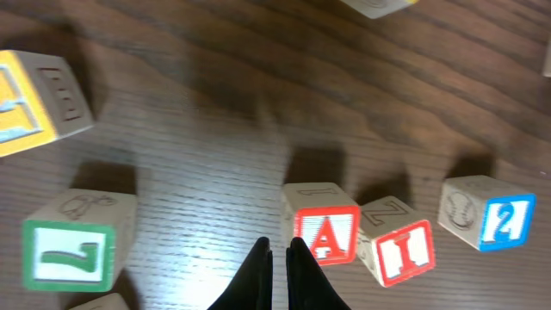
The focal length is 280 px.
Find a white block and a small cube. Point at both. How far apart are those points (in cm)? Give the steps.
White block: at (394, 238), depth: about 13.1 cm
Small cube: at (486, 206), depth: about 13.7 cm
Offset across the image: about 5.1 cm
Depth offset = 13.7 - 13.1 = 0.6 cm
Straight-line distance = sqrt(offset across the image^2 + depth offset^2) = sqrt(5.1^2 + 0.6^2) = 5.1 cm
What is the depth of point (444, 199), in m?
0.16
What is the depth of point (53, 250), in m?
0.10
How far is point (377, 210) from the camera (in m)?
0.15
